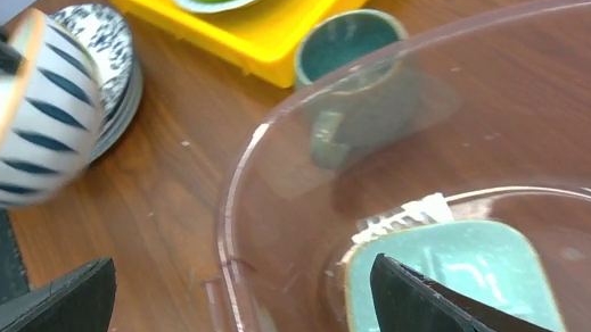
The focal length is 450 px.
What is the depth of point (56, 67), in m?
0.213
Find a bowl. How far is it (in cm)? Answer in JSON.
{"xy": [35, 125], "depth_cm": 20.9}
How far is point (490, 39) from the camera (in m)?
0.254
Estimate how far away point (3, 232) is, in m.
0.527
